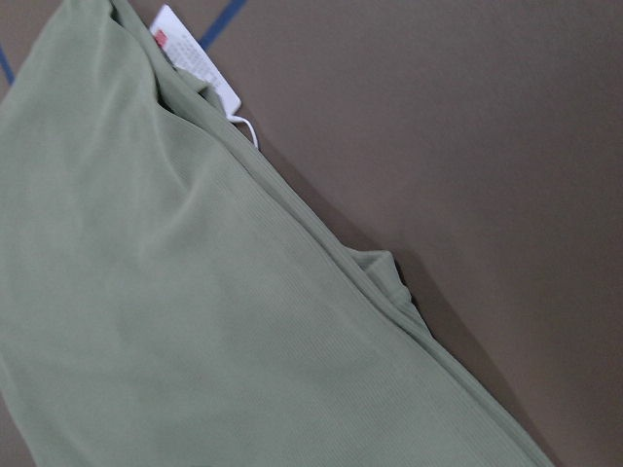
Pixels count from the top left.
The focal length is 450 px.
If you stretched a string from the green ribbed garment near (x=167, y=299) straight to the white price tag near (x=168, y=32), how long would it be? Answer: 7.2 inches
